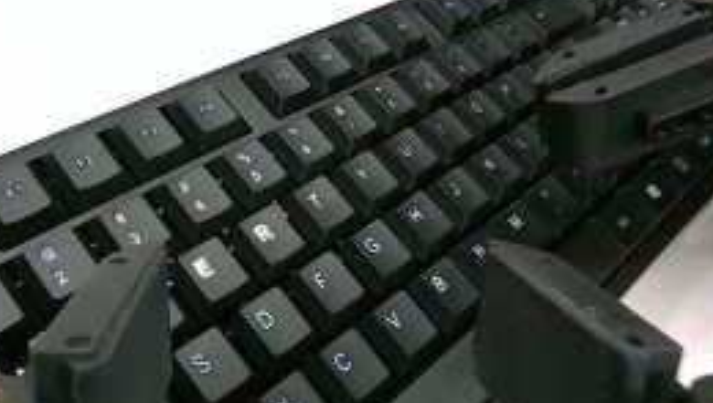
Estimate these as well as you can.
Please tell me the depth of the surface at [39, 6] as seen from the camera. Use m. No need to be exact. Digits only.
0.19
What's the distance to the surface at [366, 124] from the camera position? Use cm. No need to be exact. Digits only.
18
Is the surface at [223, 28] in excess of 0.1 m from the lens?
Yes
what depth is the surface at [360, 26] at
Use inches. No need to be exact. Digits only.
8
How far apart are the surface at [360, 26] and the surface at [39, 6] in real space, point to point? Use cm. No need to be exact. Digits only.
11
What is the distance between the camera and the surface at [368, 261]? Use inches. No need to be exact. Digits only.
6
